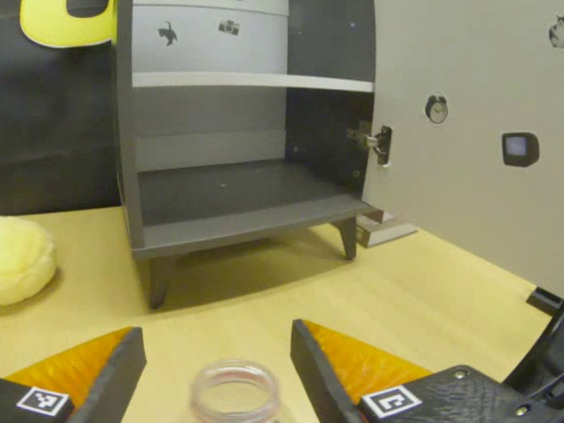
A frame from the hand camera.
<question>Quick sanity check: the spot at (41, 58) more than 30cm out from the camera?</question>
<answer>Yes</answer>
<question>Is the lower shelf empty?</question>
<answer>Yes, there is nothing on the lower shelf.</answer>
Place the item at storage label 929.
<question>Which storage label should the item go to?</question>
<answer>Label 929</answer>
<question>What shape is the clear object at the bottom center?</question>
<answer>It is a round ring.</answer>
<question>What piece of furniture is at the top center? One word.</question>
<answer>Cabinet</answer>
